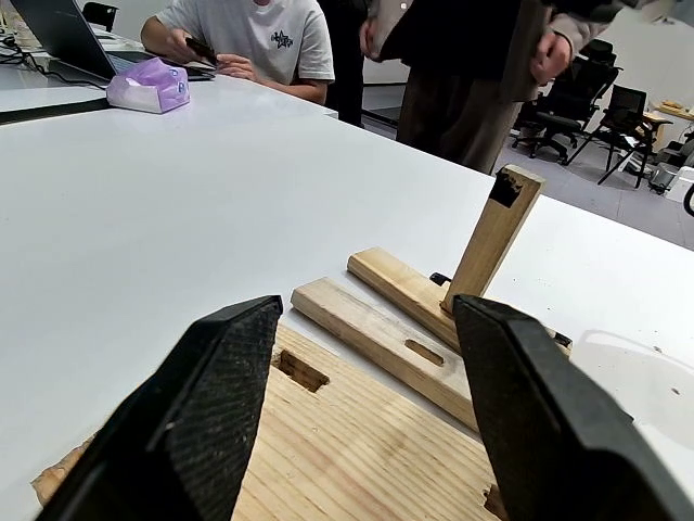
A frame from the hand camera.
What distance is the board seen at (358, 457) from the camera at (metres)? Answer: Roughly 0.159 metres
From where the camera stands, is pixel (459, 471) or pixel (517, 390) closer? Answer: Pixel (517, 390)
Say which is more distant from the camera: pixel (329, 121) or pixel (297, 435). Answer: Pixel (329, 121)
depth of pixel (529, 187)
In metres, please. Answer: Roughly 0.188 metres
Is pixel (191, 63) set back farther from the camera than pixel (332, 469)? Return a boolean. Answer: True
